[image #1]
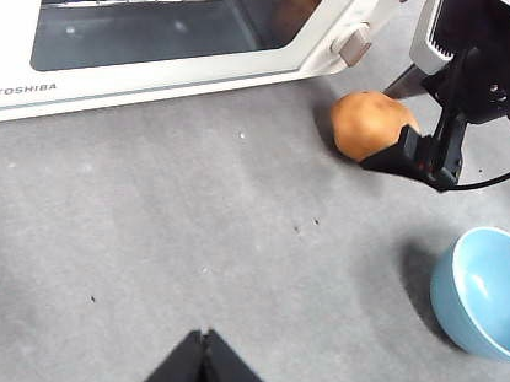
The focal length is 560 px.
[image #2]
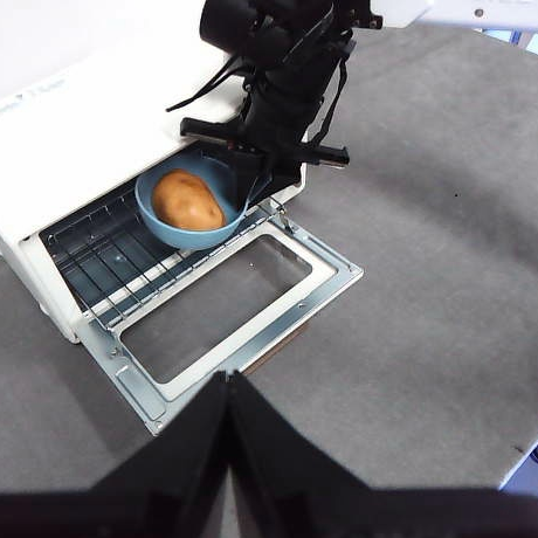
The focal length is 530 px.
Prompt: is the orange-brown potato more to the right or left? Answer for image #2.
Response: Left

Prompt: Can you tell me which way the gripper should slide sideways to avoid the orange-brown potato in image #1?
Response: Left

